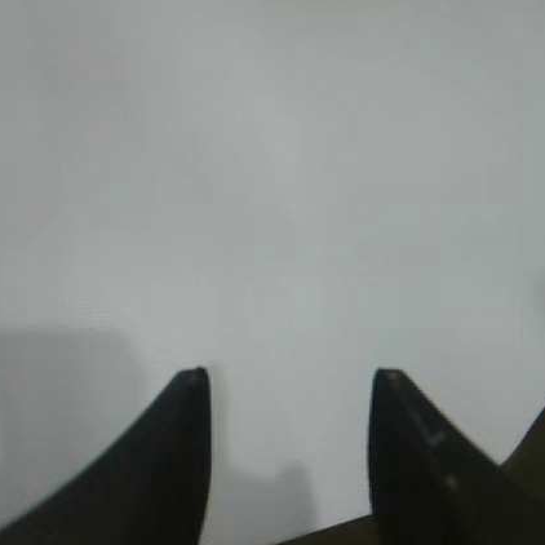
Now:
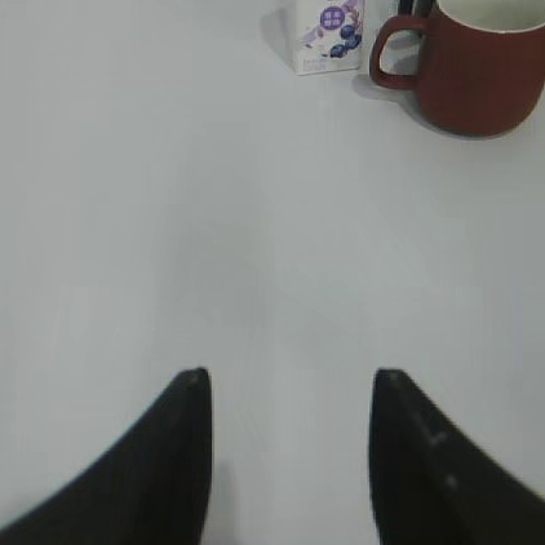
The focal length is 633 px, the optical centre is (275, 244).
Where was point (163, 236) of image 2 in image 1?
out of view
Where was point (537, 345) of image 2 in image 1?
[422, 188]
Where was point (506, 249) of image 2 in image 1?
[378, 81]
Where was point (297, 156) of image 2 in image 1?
[119, 5]
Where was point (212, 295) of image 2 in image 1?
[50, 208]
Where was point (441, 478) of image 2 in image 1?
on the gripper
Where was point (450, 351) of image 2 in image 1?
[332, 217]
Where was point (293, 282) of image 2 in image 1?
[145, 171]
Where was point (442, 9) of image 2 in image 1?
out of view
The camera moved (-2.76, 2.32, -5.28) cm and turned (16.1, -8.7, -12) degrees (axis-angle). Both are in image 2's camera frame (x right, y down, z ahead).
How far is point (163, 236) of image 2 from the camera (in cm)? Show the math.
Same point in image 1: out of view, so can't triangulate
Estimated depth ≈ 39.8 cm
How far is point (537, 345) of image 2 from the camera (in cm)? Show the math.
Same point in image 1: (422, 188)
Lens distortion: small
With the camera's turn undone = (422, 188) rotated by (-16.1, 8.7, 12) degrees = (522, 414)
Parallax in y = 414 - 345 = 69 px
Pixels from centre = 414 - 244 = 170 px
Depth = (focal length * move down - pixels from centre * move ahead) / parallax = (633 * 2.32 - 170 * (-5.28)) / 69 = (1468.56 - (-897.6)) / 69 = 2366.16 / 69 = 34.3 cm
